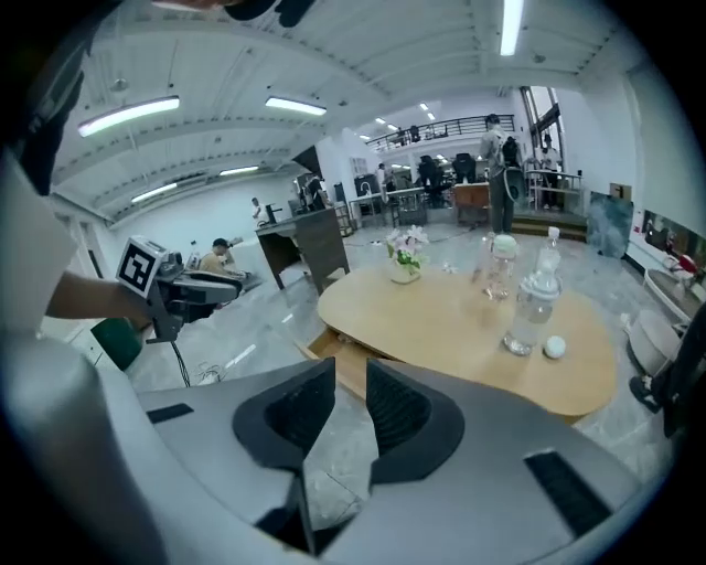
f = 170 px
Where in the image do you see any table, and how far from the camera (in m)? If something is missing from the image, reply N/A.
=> (464, 321), 0.4 meters
